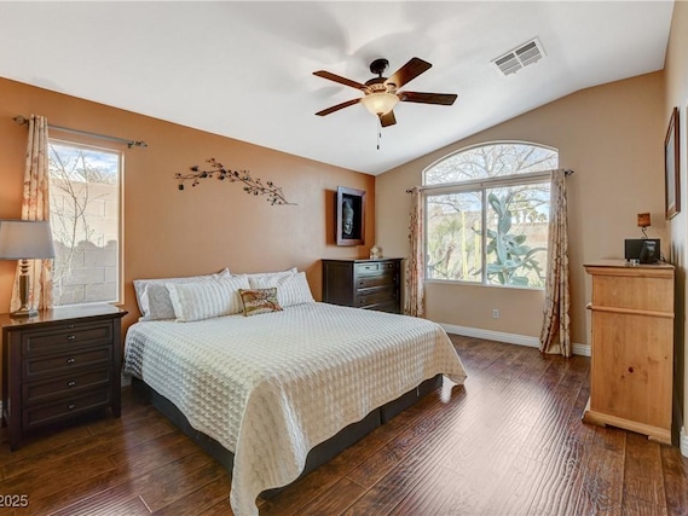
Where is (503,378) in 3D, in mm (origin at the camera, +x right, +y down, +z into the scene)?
(1562, 1184, 3379)

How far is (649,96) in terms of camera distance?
369 centimetres

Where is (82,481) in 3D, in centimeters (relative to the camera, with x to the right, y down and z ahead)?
(-143, 122, 191)

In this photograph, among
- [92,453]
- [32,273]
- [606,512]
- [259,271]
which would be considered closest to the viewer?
[606,512]

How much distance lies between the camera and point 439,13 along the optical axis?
2518 mm

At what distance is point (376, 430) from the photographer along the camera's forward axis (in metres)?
2.45

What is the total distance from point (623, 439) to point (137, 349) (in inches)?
144

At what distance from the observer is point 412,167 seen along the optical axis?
5510mm

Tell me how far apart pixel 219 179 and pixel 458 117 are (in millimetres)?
2947

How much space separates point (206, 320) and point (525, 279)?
3.90 metres

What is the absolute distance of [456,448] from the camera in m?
2.21

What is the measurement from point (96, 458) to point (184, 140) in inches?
111

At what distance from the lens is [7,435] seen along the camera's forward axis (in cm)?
234

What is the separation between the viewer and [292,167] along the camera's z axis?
464 cm

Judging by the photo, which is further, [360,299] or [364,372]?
[360,299]

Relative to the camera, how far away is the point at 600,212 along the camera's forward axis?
157 inches

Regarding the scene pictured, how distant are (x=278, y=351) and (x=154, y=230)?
2045 mm

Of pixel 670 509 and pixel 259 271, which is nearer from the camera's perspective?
pixel 670 509

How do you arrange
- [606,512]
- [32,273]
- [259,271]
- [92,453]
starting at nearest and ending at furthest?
[606,512], [92,453], [32,273], [259,271]

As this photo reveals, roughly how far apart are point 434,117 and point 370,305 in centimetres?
262

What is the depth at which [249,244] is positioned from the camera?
4182 millimetres

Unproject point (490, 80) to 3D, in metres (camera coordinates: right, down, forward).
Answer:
(1.50, -1.82, 3.54)

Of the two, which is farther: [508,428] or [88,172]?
[88,172]
